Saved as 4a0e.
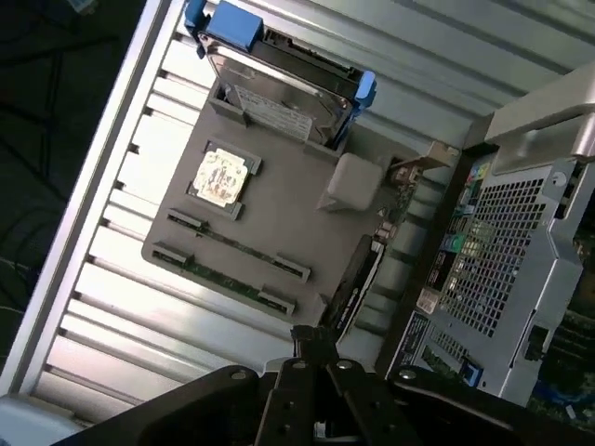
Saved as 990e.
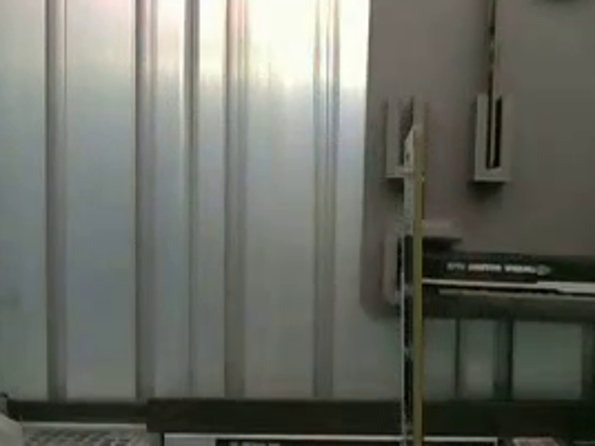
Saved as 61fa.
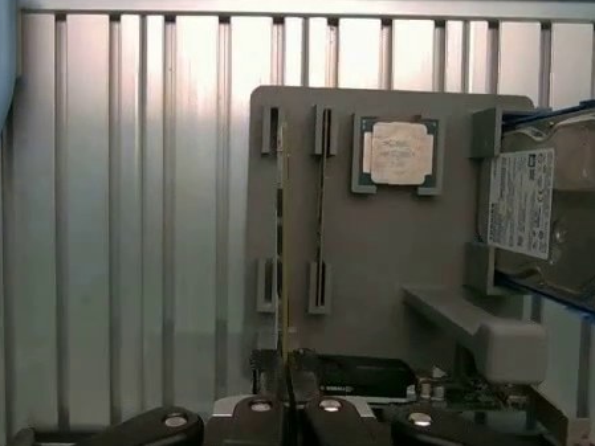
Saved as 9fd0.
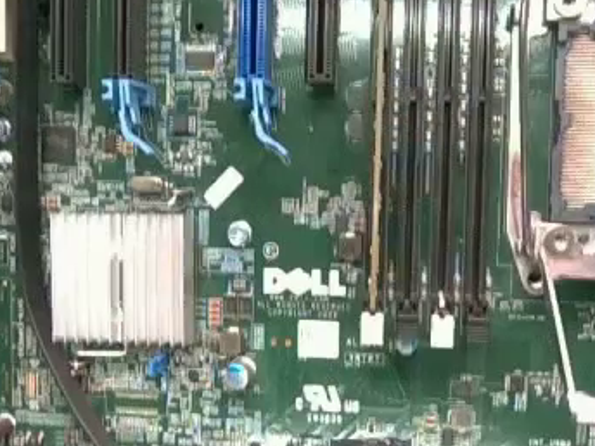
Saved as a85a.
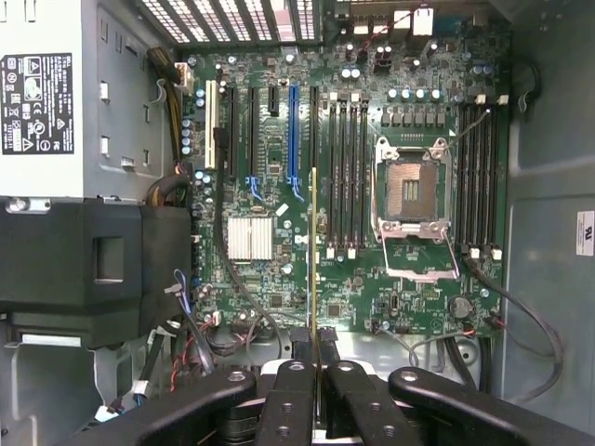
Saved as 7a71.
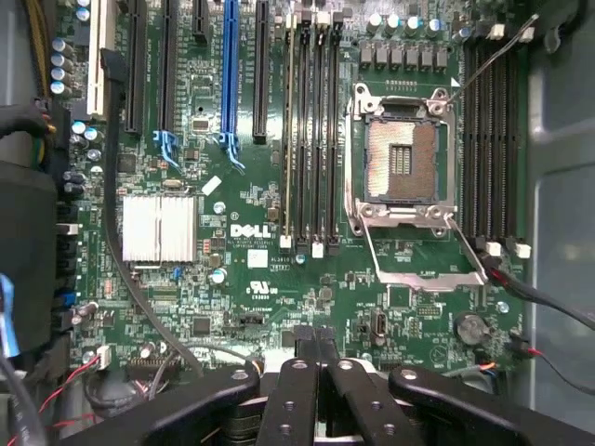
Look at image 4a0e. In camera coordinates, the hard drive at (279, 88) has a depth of 0.230 meters.
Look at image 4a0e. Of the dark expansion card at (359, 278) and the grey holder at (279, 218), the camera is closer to the dark expansion card.
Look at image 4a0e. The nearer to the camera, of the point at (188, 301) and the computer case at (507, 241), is the computer case at (507, 241).
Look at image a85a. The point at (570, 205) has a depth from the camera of 0.261 meters.
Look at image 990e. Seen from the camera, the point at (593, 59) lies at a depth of 0.370 meters.
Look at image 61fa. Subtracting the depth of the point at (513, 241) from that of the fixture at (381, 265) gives 0.054 meters.
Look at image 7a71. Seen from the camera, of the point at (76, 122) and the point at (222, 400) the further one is the point at (76, 122).
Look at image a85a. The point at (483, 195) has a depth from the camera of 0.351 meters.
